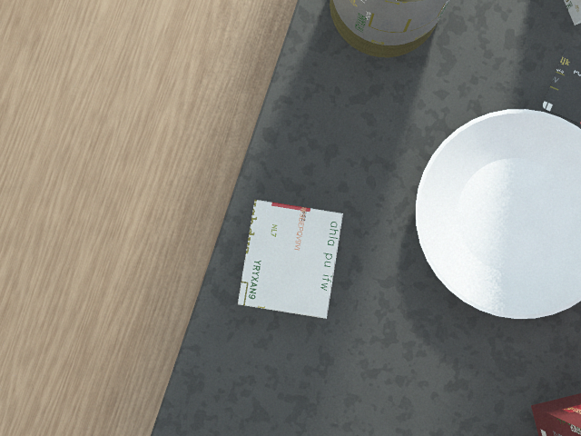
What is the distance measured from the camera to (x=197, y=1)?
5.411ft

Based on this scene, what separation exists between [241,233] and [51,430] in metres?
0.924

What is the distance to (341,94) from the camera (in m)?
0.806

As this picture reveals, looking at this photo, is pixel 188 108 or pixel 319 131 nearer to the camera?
pixel 319 131

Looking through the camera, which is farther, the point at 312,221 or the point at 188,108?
the point at 188,108

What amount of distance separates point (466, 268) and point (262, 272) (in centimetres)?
15.6

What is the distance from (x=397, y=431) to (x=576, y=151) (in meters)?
0.255

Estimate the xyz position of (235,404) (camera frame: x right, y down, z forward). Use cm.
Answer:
(-4.2, 14.3, 78.8)

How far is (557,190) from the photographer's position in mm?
797

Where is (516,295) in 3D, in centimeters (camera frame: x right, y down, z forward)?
(17.2, 5.9, 78.1)

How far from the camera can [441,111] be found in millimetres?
806

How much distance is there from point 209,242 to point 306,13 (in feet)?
2.777

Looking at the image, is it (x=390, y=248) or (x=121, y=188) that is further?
(x=121, y=188)

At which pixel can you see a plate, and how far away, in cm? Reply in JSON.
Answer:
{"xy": [506, 213], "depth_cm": 79.6}

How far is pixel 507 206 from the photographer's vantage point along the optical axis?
79.6 cm

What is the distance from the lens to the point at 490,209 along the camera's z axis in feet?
2.611

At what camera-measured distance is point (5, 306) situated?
5.291 ft

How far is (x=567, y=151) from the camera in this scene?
31.06 inches
